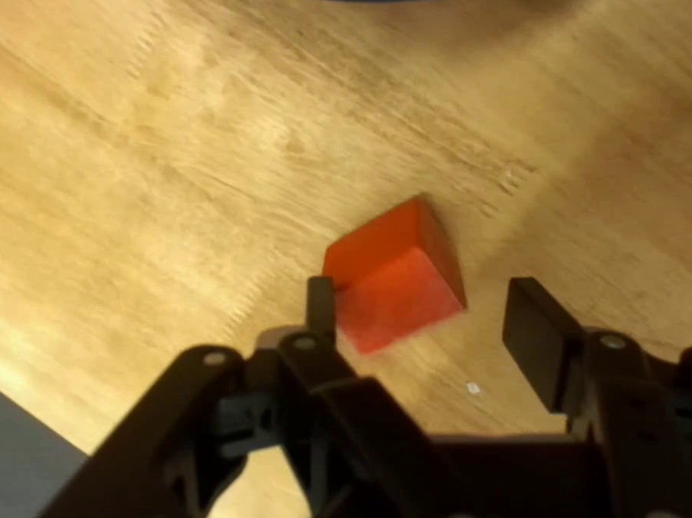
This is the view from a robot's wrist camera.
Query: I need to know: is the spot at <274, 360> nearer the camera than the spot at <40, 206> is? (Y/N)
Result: Y
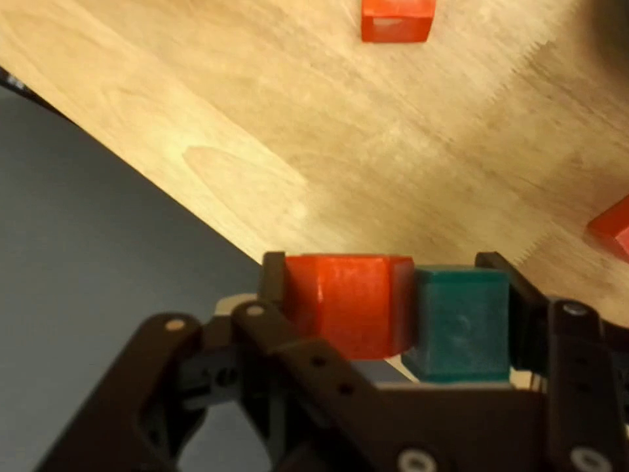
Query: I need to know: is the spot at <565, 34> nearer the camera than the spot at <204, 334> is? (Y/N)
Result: N
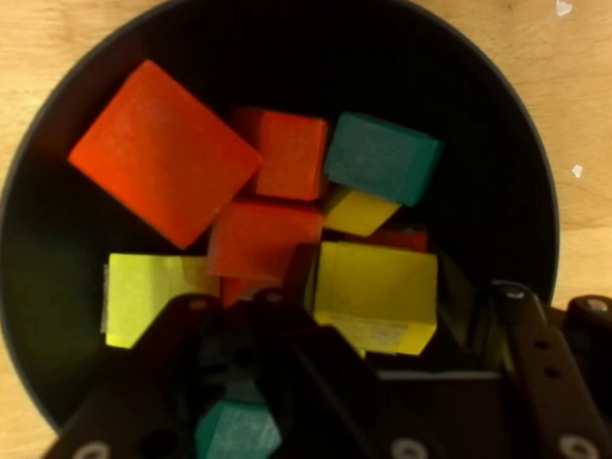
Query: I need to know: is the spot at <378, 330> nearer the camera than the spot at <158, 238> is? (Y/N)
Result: Y
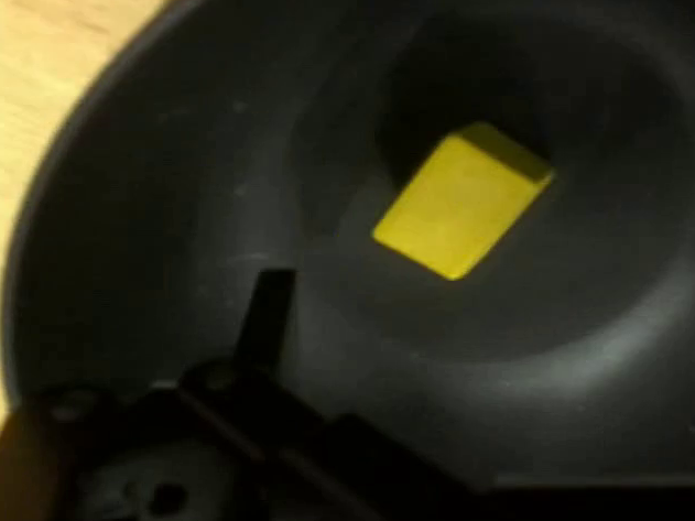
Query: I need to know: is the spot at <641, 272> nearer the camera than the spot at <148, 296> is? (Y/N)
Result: N
